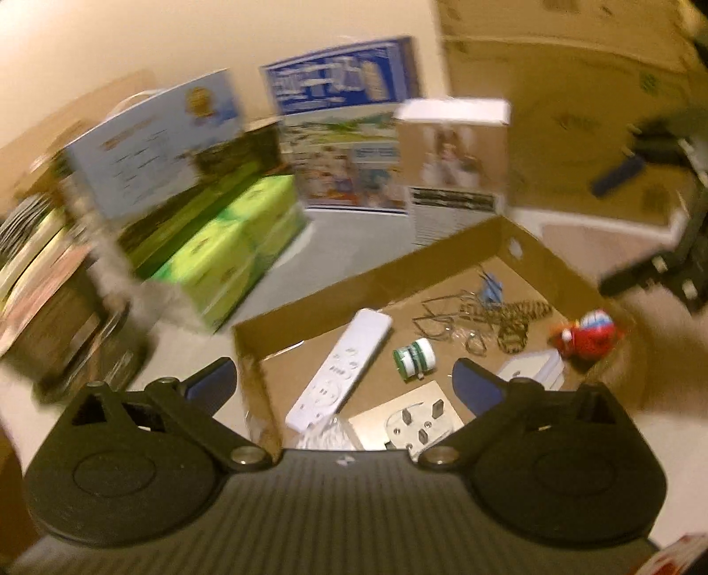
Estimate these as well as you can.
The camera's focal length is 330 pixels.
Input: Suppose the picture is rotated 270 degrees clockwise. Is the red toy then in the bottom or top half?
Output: Top
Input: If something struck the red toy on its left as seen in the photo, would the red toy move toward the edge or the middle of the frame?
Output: The edge
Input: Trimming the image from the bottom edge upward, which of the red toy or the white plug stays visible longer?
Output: The red toy
